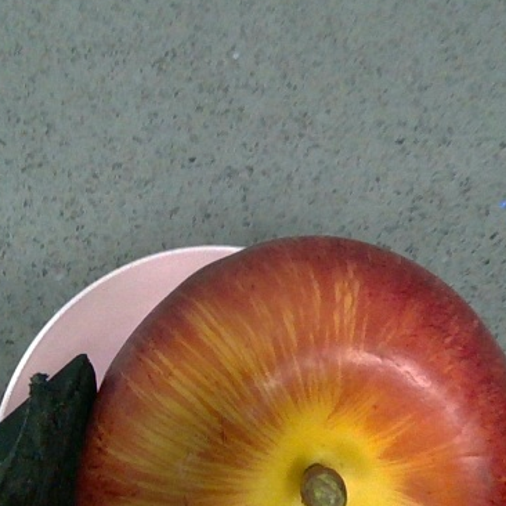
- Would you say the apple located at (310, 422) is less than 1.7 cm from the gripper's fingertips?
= nope
